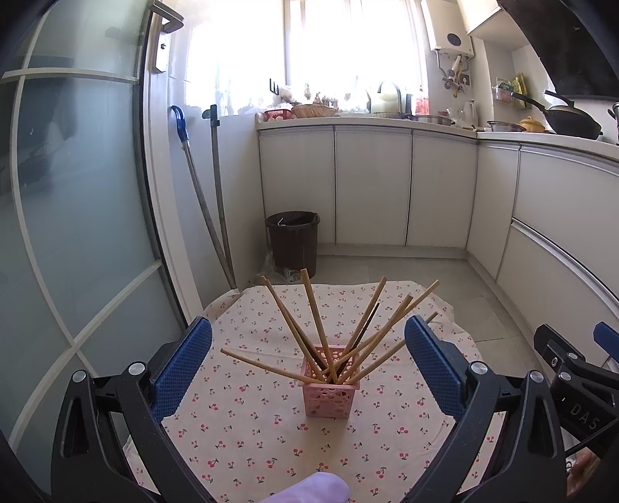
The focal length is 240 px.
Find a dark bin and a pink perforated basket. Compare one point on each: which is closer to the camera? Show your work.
Dark bin: at (293, 242), depth ≈ 106.3 cm
Pink perforated basket: at (329, 386), depth ≈ 26.3 cm
Compare the depths: 26.3 < 106.3
Closer to the camera: pink perforated basket
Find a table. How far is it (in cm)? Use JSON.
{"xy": [248, 433], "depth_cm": 27.6}
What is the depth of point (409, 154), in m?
1.069
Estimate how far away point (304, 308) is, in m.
0.558
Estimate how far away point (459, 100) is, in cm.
125.2
